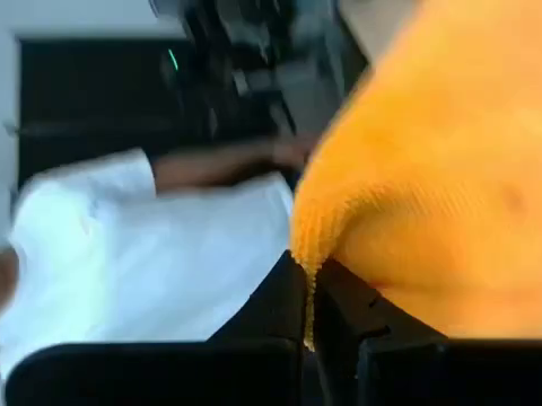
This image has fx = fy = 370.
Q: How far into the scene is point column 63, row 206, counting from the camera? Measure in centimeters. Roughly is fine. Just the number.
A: 55
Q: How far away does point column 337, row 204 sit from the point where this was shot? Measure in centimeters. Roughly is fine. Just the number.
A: 11
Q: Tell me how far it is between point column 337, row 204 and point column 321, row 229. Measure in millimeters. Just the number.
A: 10
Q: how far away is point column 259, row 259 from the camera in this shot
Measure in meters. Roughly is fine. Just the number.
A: 0.59
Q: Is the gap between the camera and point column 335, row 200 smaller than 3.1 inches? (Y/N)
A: N
